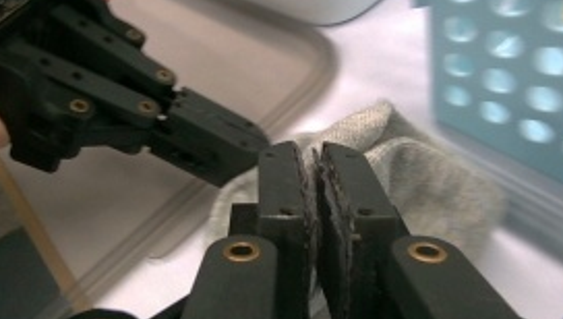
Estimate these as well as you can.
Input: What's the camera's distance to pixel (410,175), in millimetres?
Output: The camera is 136 mm from pixel (410,175).
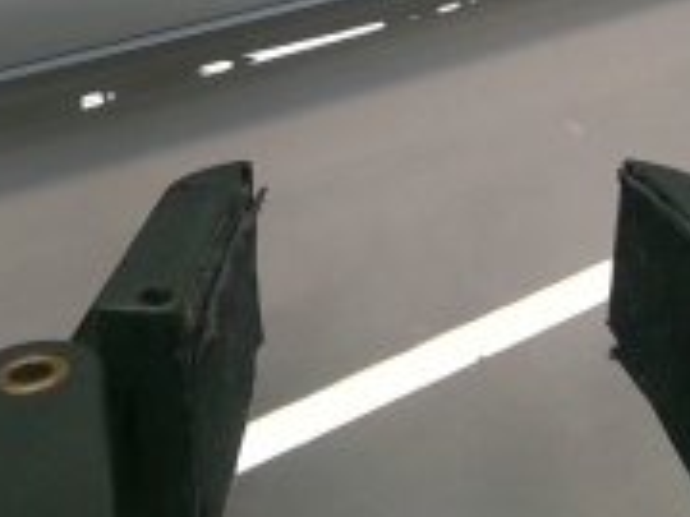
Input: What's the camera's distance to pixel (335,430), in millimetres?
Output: The camera is 119 mm from pixel (335,430).
